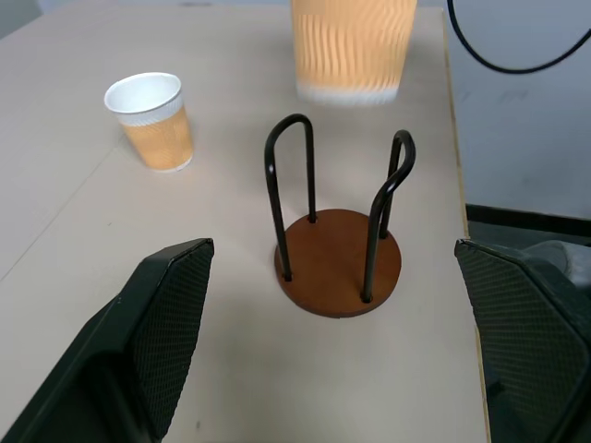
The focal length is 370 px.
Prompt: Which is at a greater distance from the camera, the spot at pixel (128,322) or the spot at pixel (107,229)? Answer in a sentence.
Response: It would be the spot at pixel (107,229).

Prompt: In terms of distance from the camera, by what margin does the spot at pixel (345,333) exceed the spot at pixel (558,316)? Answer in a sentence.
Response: My estimate is 20.7 centimeters.

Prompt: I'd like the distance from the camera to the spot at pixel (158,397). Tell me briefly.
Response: Approximately 6.8 centimeters.

